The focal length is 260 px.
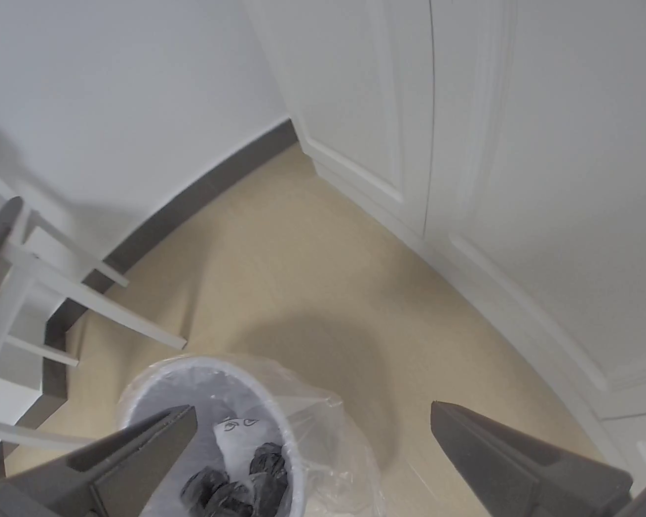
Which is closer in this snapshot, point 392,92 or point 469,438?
point 469,438

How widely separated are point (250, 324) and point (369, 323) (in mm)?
247

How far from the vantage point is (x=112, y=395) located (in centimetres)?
48.8

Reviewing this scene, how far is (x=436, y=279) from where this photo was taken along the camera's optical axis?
478mm

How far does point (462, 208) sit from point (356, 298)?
10.47 inches

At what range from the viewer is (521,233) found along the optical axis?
239 millimetres

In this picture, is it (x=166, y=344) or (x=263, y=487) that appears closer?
(x=263, y=487)

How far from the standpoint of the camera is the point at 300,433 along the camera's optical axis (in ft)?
0.599

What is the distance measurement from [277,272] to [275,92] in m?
0.561

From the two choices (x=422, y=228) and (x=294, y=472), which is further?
(x=422, y=228)

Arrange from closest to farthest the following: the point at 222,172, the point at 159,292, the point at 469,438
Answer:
the point at 469,438, the point at 159,292, the point at 222,172

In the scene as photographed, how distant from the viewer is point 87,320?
668mm

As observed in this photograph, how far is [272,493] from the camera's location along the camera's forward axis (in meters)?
0.186

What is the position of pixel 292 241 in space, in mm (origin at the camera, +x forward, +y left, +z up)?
(618, 74, 42)

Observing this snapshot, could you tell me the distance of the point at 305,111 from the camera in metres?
0.506

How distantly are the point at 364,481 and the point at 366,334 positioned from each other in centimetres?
28.3

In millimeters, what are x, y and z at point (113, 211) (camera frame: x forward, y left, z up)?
(611, 612, 153)

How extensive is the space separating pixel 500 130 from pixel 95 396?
3.243 feet

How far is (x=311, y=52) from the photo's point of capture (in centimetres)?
34.2

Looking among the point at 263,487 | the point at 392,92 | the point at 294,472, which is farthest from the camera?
the point at 392,92

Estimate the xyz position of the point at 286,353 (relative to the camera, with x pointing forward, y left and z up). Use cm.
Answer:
(46.8, 6.9, -18.2)

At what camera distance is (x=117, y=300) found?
2.213ft

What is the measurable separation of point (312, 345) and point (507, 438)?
435mm
